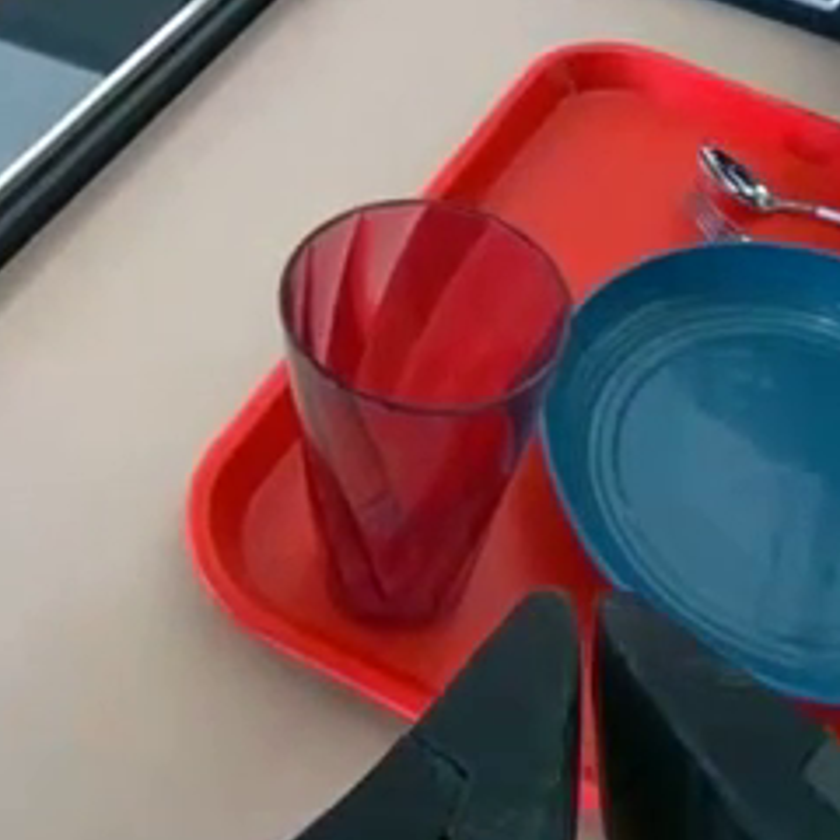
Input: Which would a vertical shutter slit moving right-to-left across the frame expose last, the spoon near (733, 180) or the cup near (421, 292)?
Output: The cup.
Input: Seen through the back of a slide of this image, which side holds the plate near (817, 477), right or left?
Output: Left.
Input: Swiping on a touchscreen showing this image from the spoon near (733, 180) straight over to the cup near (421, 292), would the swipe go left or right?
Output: Left.
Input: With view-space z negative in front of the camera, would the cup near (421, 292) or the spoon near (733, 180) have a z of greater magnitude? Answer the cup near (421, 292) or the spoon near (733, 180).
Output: The spoon.
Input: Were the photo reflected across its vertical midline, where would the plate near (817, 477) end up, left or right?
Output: Left.
